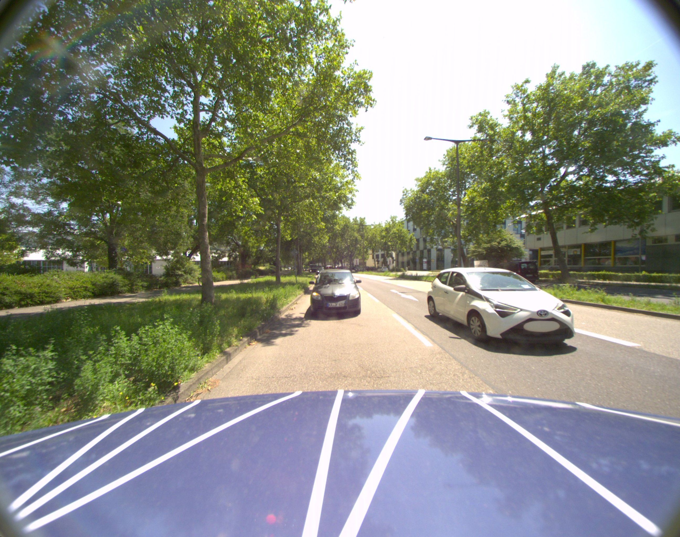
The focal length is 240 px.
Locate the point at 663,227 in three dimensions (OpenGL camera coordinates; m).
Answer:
(27.78, 3.72, -20.58)

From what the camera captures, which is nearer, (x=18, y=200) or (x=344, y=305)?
(x=344, y=305)

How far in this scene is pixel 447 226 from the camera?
36.7 metres

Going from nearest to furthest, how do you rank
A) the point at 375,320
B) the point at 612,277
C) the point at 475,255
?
the point at 375,320
the point at 612,277
the point at 475,255

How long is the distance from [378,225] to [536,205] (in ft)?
176

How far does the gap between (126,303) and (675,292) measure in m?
27.2

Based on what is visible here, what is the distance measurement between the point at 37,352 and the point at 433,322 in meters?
8.30

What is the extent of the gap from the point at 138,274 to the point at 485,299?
20.2m

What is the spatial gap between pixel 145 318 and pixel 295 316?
4.30 m

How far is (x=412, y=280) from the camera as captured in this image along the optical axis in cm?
2679

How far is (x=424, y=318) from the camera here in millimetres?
7616

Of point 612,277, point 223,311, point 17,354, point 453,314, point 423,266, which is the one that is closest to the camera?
point 17,354

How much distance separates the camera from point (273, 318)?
6.75 m

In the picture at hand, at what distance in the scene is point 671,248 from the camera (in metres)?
20.6

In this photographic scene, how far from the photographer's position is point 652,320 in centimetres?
668

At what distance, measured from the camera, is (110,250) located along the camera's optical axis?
57.0 feet

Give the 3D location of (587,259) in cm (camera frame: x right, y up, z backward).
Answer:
(2885, 136, -2797)

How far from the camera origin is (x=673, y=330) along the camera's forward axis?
5.80m

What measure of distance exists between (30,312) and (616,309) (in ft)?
67.3

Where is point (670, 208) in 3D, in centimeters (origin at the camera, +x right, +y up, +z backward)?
(3131, 594, -2268)

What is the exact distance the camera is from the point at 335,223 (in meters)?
36.7

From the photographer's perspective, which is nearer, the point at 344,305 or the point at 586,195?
the point at 344,305

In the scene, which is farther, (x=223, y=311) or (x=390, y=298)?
(x=390, y=298)
